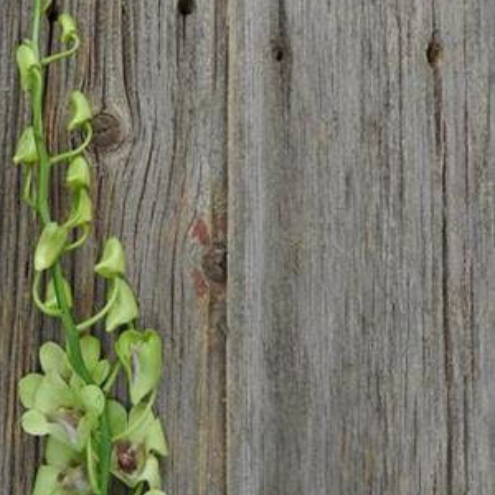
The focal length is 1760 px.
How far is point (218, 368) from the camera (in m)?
0.743
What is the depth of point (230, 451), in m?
0.741
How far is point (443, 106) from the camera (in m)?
0.734
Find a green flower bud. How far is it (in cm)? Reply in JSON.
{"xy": [141, 360], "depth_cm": 71.5}
